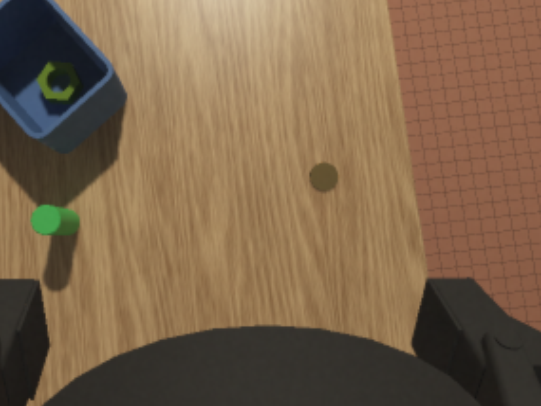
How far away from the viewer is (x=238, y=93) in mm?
480

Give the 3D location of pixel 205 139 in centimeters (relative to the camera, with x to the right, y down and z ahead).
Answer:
(-5.6, -5.5, 47.4)

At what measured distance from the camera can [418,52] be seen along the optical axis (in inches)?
59.37

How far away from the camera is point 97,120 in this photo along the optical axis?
44.5cm

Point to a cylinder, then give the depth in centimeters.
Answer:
[54,221], 38.9 centimeters

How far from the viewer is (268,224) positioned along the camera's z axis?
0.476 m

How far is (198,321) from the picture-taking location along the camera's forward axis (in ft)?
1.523

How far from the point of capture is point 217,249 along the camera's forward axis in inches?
18.49

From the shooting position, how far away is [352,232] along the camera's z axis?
48.5 cm

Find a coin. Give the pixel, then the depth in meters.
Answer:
[323,177], 0.483 meters

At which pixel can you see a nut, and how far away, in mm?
(52,74), 448 mm

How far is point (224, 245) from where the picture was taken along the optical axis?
1.544ft

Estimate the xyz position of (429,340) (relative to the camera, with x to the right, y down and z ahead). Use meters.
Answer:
(0.036, 0.031, 0.135)

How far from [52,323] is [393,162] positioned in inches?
12.64

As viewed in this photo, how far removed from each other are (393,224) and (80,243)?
26.6 centimetres

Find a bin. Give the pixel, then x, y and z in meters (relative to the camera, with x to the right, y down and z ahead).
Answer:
[23,57], at (-0.215, -0.127, 0.455)
